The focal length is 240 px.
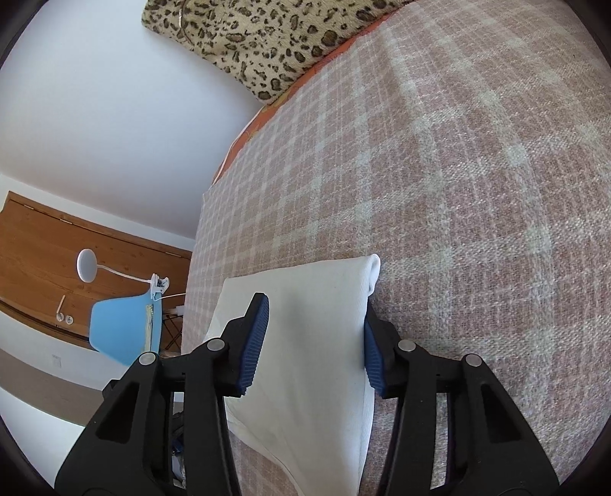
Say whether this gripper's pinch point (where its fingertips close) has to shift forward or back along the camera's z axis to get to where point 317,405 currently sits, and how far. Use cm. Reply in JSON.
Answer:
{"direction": "back", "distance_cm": 2.8}

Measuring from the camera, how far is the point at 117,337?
82.8cm

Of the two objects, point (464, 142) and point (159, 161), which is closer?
point (464, 142)

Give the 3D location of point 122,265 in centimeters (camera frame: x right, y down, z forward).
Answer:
(-123.2, 16.0, 122.0)

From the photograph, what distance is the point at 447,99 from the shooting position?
10.1 centimetres

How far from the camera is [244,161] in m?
0.363

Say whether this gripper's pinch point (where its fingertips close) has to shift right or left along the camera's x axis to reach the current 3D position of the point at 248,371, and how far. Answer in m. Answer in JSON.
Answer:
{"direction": "left", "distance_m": 0.022}

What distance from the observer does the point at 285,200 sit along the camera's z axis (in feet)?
0.700

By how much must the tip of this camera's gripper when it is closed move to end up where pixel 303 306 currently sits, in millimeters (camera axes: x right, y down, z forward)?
(-3, 0, 2)

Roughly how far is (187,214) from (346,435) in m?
1.311

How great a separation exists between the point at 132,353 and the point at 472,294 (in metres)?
1.343

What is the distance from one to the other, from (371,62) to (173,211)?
1.287 metres

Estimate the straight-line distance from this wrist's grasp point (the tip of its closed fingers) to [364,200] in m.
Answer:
0.070

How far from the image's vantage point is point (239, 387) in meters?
0.063

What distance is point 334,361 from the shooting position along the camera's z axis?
102 mm

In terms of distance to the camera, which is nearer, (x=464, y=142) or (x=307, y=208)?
(x=464, y=142)

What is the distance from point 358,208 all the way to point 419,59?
0.126 metres

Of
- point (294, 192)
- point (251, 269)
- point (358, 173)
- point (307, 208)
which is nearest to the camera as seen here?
point (358, 173)

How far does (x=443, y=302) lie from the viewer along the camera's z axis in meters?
0.085

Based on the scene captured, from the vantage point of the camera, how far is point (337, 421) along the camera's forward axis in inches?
3.53

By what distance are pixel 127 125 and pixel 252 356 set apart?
80.5 centimetres

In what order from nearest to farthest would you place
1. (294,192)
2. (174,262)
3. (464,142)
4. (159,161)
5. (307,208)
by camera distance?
(464,142), (307,208), (294,192), (159,161), (174,262)

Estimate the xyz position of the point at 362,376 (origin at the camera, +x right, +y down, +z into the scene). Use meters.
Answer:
(0.025, 0.060, 0.091)

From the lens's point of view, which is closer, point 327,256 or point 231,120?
point 327,256

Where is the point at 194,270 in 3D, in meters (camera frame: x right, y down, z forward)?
(-0.258, 0.066, 0.498)

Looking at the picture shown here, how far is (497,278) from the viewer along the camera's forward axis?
0.069 meters

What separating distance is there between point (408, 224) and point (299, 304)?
75mm
